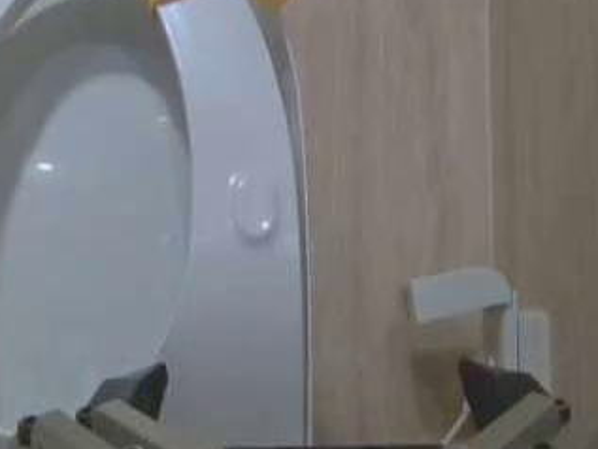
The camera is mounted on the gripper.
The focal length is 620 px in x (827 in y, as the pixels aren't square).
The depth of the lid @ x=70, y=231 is 20.3 inches.
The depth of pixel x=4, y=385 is 18.8 inches.
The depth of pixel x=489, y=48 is 34.2 inches.
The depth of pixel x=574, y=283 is 25.9 inches.
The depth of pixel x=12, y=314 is 19.4 inches.
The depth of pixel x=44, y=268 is 19.9 inches.
